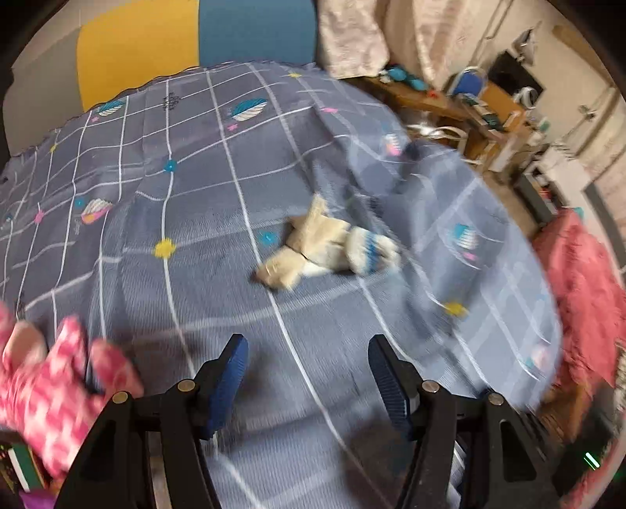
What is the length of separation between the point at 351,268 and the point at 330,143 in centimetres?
19.5

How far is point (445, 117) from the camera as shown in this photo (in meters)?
0.768

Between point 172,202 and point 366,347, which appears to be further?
point 172,202

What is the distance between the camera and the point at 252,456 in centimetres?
17.0

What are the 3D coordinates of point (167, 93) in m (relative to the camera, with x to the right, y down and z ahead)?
(-0.326, -0.418, 0.369)

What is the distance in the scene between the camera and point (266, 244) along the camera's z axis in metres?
0.271

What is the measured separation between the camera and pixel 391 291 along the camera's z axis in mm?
275

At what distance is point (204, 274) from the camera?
240 mm

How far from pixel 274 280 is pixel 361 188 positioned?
17.7 centimetres

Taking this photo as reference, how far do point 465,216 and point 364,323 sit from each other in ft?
1.039

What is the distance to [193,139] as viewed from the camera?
350 millimetres

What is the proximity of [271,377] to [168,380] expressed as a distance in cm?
10.0

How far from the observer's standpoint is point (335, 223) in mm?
255

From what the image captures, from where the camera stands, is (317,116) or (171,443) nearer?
(171,443)

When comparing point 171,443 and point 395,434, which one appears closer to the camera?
point 171,443

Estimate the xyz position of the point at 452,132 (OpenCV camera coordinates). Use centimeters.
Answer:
(59.7, -58.2, 73.2)

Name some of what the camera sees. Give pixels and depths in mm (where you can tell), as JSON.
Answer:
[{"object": "blue band", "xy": [372, 250]}, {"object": "headboard", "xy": [195, 42]}, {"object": "pink fluffy cloth", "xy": [583, 282]}, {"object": "cluttered wooden desk", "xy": [449, 102], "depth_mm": 747}]

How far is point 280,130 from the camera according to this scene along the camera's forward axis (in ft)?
1.138
